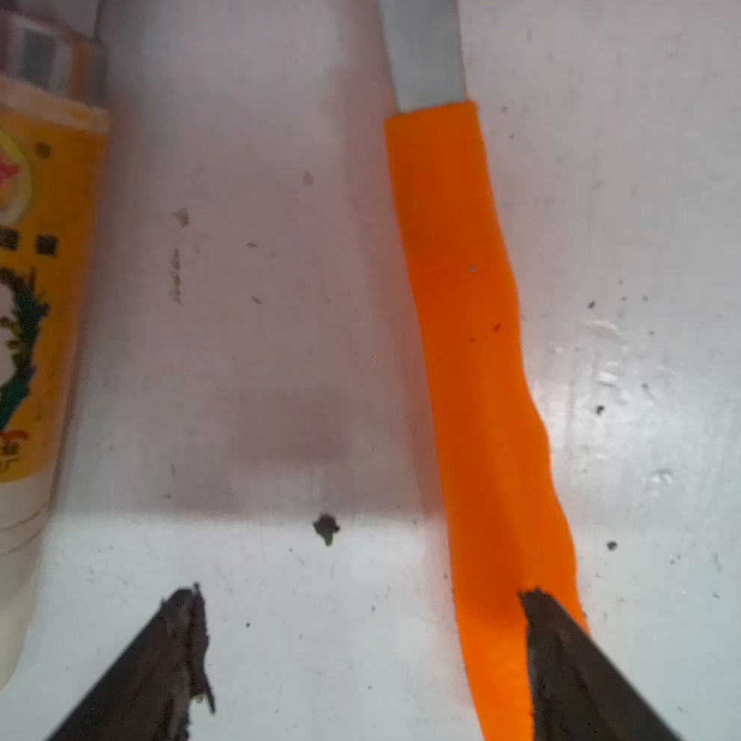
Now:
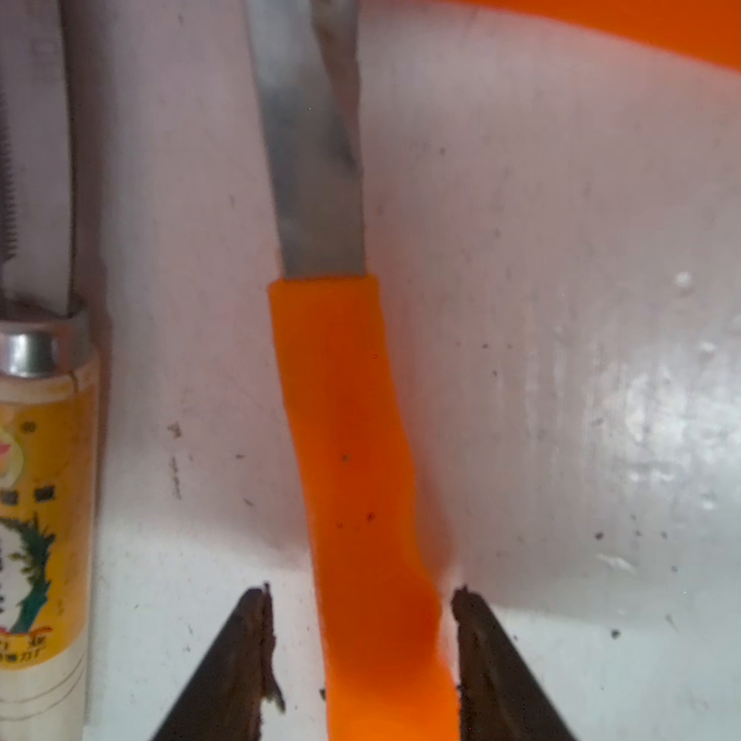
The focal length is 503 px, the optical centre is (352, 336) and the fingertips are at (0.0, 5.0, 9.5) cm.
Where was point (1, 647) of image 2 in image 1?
out of view
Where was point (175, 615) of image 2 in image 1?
[157, 452]
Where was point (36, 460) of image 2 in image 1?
[44, 196]
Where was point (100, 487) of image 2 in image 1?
[90, 288]
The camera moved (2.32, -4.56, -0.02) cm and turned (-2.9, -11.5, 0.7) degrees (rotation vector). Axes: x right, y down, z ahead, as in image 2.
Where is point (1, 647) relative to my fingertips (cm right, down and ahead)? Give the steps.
Match in image 1: out of view, so can't triangulate
Depth ≈ 10.7 cm
Right of the camera ≈ -7.5 cm
Down from the camera ≈ 6.2 cm
Offset = (right, down, depth) − fingertips = (-7.5, 6.2, 10.7) − (0.0, 5.0, 9.5) = (-7.5, 1.2, 1.2) cm
Between the fingers? no
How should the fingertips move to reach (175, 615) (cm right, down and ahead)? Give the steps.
Match in image 1: (157, 452)
Lens distortion: small
Corrected for the turn = (157, 452) rotated by (2.9, 11.5, -0.7) degrees = (269, 422)
Shift in y = 422 − 615 = -193 px
Pixels from centre = 422 − 336 = 86 px
Depth = (focal length × move down − pixels from centre × move ahead) ÷ shift = (503 × (-4.56) − 86 × (-0.02)) ÷ (-193) = (-2293.68 − (-1.72)) ÷ (-193) = -2291.96 ÷ (-193) = 11.9 cm
Right of the camera ≈ -4.2 cm
Down from the camera ≈ 6.2 cm
Offset = (right, down, depth) − fingertips = (-4.2, 6.2, 11.9) − (0.0, 5.0, 9.5) = (-4.2, 1.2, 2.4) cm
Between the fingers? no
